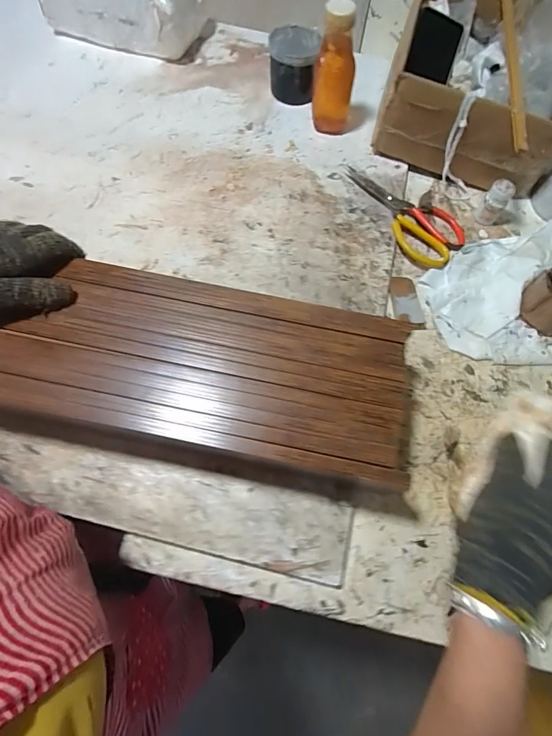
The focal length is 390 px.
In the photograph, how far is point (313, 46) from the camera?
0.559 meters

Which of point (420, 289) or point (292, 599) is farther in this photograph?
point (420, 289)

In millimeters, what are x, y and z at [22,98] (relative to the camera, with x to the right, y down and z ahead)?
(-414, -447, 629)

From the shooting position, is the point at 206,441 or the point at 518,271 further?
the point at 518,271

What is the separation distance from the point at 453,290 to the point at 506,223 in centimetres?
16.3

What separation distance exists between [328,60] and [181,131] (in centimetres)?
24.5

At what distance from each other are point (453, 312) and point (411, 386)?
12.4 centimetres

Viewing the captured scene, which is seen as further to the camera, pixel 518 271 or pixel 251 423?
pixel 518 271

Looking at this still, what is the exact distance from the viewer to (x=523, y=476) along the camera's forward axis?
0.278 meters

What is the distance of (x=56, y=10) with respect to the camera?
62.4 cm

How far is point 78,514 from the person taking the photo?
0.396 metres

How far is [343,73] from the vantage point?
20.21 inches

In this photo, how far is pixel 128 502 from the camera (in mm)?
401

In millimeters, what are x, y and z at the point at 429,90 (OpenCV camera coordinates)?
(199, -360, 454)

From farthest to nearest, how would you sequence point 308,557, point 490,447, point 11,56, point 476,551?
1. point 11,56
2. point 308,557
3. point 490,447
4. point 476,551

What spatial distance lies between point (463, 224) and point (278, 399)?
417 millimetres

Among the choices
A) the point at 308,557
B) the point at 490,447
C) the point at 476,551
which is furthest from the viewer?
the point at 308,557

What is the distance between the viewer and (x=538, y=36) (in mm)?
402

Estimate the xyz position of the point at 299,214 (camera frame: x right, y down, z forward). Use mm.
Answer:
(36, -220, 529)

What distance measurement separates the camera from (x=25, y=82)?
646 mm

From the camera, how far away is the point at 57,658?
0.689ft

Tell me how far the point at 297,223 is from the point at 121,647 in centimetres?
50.3

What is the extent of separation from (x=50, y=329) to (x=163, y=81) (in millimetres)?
510
